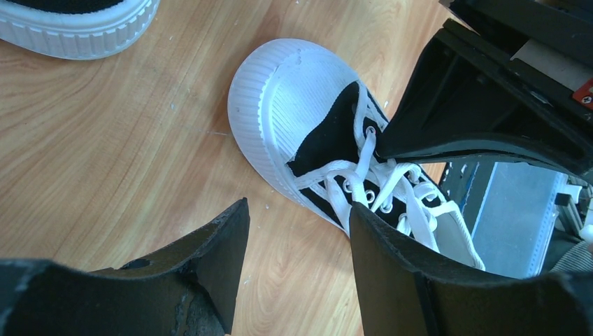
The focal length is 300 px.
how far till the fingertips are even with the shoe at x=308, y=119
about 5.1 centimetres

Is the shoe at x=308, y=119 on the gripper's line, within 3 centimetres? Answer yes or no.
yes

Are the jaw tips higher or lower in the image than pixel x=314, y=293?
higher

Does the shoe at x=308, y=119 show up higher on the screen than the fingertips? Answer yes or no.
yes

